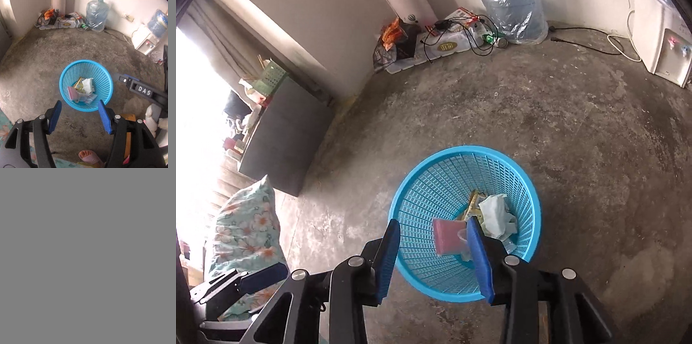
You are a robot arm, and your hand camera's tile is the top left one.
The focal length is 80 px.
> Depth to the yellow wrapper seen at column 78, row 85, please. In mm, please.
That's 537 millimetres.
> Camera distance of the crumpled white tissue seen at column 87, row 84? In mm, please.
Somewhere near 510 millimetres.
> Distance, the yellow wrapper seen at column 78, row 85 to point column 130, row 68? In mm, please.
Looks like 588 millimetres.
> the depth at point column 135, row 43? In mm, please.
About 852 millimetres from the camera.
> Distance from point column 46, row 117 to the crumpled white tissue seen at column 87, row 84? In mm, please.
433 millimetres or so.
